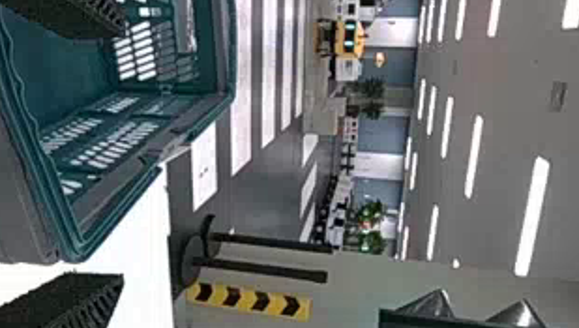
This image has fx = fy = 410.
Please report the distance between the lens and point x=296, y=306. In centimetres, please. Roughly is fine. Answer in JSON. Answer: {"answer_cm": 248}
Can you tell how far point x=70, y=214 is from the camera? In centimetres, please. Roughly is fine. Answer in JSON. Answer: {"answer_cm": 21}
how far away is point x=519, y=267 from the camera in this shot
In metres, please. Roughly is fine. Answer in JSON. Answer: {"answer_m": 4.10}
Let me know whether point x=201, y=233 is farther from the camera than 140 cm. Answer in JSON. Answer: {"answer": true}
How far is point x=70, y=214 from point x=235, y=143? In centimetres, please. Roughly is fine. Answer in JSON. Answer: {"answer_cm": 314}
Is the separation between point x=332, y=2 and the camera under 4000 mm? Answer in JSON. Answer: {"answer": false}
